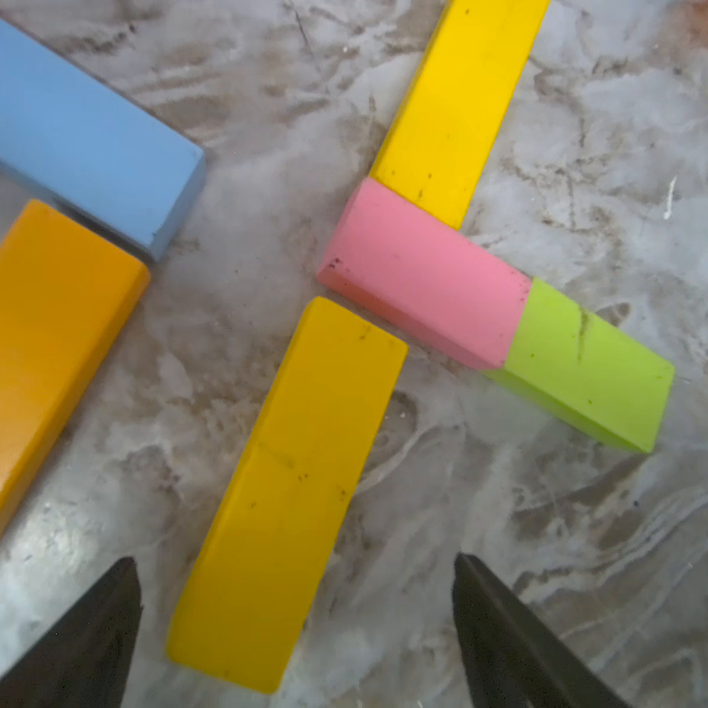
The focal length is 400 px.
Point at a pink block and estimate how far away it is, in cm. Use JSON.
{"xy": [399, 264], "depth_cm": 11.2}
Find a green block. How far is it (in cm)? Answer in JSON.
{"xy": [576, 364], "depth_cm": 12.2}
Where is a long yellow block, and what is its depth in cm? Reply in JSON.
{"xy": [435, 151], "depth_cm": 11.7}
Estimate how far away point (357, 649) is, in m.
0.117
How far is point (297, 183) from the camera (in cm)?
12.3
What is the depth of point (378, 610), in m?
0.119
